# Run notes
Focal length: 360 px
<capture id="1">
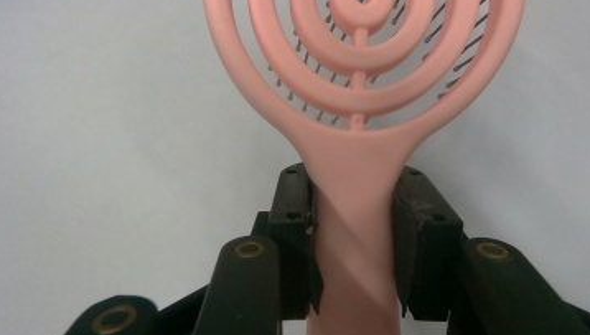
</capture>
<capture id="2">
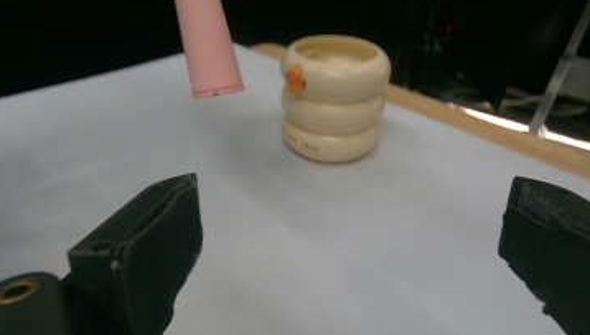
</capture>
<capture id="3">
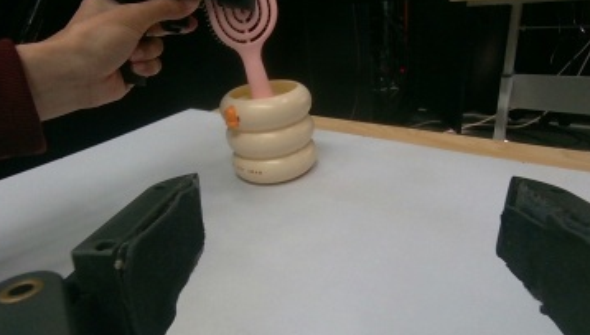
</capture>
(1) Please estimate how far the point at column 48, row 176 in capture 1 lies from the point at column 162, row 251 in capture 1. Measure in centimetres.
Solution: 6.7 cm
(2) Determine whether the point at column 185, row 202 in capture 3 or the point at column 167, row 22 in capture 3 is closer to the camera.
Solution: The point at column 185, row 202 in capture 3
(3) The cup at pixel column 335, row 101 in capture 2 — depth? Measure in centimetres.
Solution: 30.9 cm
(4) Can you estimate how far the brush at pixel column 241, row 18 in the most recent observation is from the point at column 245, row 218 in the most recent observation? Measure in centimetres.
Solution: 20.0 cm
